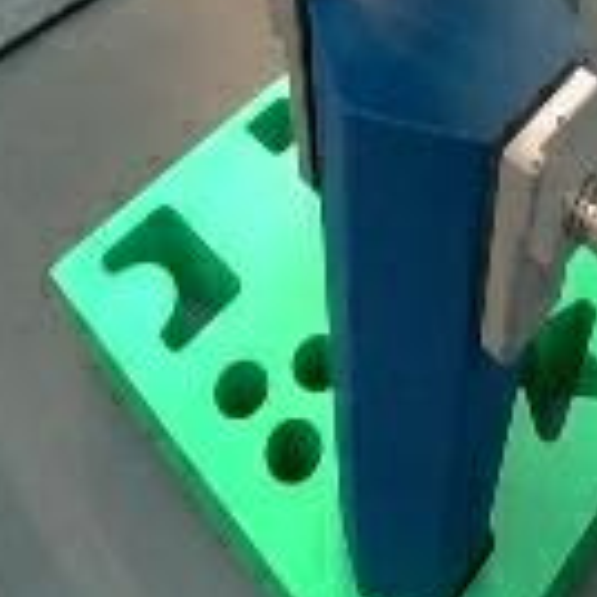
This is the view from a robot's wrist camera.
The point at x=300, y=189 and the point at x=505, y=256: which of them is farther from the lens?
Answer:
the point at x=300, y=189
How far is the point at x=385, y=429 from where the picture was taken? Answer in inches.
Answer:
around 6.4 inches
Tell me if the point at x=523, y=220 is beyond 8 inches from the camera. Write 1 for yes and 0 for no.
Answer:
0
